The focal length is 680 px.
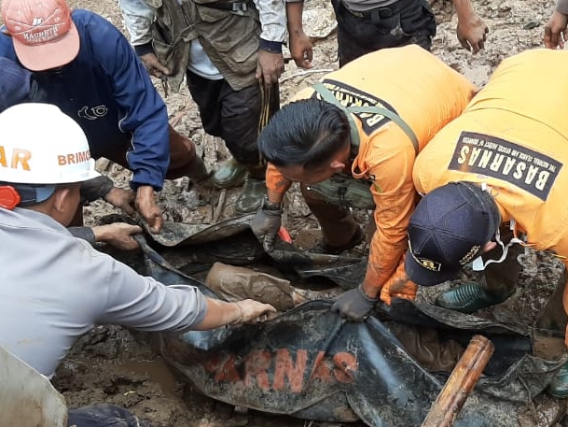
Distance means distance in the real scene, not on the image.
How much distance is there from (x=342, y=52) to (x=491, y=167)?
1906 millimetres

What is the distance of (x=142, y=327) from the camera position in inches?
92.8

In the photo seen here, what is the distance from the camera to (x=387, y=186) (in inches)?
106

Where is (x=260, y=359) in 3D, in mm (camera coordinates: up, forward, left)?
(-638, 2960, 102)

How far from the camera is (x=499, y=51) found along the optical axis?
5027 mm

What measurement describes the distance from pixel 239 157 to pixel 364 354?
5.60 feet

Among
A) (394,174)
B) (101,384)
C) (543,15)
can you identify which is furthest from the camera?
(543,15)

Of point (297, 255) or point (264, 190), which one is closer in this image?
point (297, 255)

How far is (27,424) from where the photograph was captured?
137 centimetres

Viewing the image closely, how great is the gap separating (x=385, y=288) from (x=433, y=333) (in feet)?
1.10

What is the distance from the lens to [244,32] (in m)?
3.75

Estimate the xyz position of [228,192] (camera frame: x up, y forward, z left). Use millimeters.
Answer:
(135, 4475, 363)

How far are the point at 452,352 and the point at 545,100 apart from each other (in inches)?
44.1

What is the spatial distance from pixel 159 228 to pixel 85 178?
1.03 metres

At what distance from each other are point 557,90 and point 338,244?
161 centimetres

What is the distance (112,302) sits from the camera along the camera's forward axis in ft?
7.17

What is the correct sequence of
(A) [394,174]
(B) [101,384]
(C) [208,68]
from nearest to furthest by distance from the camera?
(A) [394,174] → (B) [101,384] → (C) [208,68]

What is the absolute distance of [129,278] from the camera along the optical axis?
222 cm

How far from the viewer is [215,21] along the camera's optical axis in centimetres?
366

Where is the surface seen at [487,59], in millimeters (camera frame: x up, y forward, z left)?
(1112, 4999, -1470)

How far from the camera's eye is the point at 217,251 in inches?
137

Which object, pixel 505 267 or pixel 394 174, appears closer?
pixel 394 174

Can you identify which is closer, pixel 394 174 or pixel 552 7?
pixel 394 174
